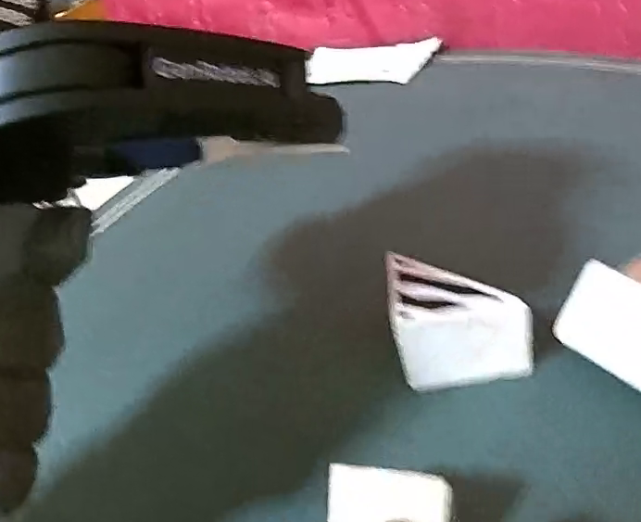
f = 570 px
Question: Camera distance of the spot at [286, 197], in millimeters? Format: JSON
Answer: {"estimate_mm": 350}

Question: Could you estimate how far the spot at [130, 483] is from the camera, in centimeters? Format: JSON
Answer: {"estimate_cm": 19.2}

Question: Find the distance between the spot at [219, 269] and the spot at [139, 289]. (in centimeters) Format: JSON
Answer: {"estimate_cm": 5.0}

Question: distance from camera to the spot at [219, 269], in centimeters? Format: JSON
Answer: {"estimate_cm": 30.0}

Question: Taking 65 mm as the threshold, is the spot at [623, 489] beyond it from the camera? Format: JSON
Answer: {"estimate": true}

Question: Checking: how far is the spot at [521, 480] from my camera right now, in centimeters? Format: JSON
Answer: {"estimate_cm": 15.0}

